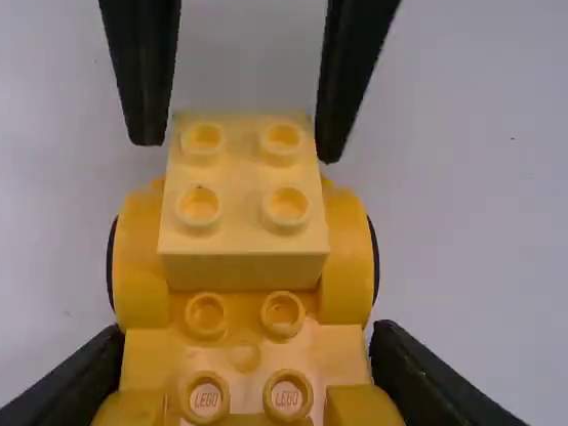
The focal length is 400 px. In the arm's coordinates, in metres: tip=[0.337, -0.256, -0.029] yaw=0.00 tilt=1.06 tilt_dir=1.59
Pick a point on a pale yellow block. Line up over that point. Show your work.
Pale yellow block: at (241, 176)
Where the gripper would land: (250, 345)
Error right in the image ≈ 0.000 m
Error up in the image ≈ 0.027 m
Image right, in the arm's axes = (cos(yaw), sin(yaw)) = (cos(0.00), sin(0.00)) = (1.000, 0.000)
Image up, in the arm's axes = (-sin(yaw), cos(yaw)) = (0.000, 1.000)
Move = error right · image right + error up · image up = 0.000 · (1.000, 0.000) + 0.027 · (0.000, 1.000) = (0.000, 0.027) m
Target = tip + move = (0.337, -0.256) + (0.000, 0.027) = (0.337, -0.229) m
Length of the move = √(0.000² + 0.027²) = 0.027 m
Already lined up (within 0.02 m)? 0.027 ≥ 0.02, so no
